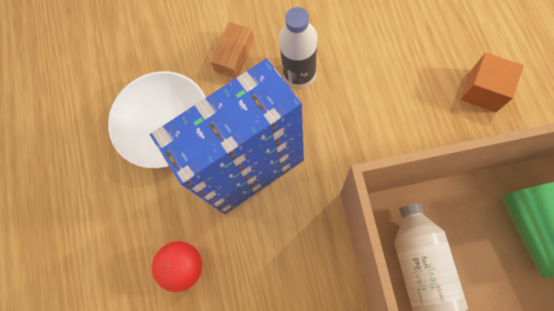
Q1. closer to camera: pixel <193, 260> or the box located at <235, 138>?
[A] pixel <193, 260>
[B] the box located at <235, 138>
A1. B

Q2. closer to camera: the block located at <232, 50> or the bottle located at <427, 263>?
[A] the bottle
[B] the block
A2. A

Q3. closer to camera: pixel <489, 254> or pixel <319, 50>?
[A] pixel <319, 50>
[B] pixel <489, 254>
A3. B

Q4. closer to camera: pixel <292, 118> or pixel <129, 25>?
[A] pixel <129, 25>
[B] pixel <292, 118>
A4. B

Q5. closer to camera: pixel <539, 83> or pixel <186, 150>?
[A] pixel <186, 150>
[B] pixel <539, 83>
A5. A

